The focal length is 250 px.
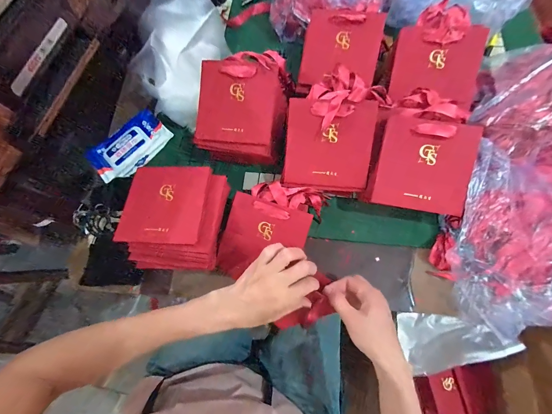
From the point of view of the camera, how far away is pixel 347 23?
18.81 inches

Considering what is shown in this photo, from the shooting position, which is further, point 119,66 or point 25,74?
point 119,66

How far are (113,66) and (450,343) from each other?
983mm

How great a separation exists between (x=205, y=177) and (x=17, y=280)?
93.5 centimetres

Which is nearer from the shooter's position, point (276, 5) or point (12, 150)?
point (12, 150)

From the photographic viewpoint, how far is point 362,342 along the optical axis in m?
0.322

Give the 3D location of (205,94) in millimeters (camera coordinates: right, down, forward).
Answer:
(-127, -205, 463)

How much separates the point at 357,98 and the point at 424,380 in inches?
28.06

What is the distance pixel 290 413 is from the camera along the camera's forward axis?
39.3cm

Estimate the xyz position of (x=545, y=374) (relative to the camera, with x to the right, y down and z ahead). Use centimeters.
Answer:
(58.7, 36.5, 55.6)

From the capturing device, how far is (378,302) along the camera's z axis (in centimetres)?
33.3

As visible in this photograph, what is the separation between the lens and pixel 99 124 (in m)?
0.545

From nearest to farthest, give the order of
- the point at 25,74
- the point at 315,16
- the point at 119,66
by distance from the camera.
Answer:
the point at 25,74, the point at 315,16, the point at 119,66

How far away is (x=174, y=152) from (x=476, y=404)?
3.282ft

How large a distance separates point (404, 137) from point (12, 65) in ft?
1.898

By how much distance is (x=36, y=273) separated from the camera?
3.011ft

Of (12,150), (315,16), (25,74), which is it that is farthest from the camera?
(315,16)

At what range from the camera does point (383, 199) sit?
0.415 metres

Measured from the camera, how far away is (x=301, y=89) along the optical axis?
0.520 metres

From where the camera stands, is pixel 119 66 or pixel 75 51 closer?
pixel 75 51

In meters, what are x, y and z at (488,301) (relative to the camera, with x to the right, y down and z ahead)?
(0.329, 0.147, 0.394)

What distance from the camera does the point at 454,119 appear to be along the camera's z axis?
0.390 metres

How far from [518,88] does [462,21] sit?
0.148 metres
